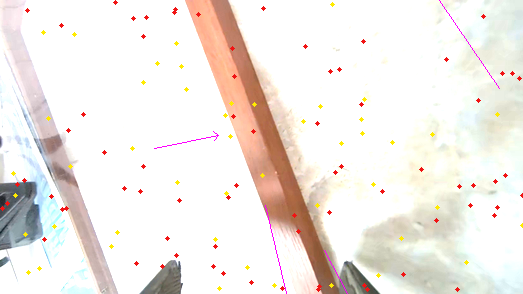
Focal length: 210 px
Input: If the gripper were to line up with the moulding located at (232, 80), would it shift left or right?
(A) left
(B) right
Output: A
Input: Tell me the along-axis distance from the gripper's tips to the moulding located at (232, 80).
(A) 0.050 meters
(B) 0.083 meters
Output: A
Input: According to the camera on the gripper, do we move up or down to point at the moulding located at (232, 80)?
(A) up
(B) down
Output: A
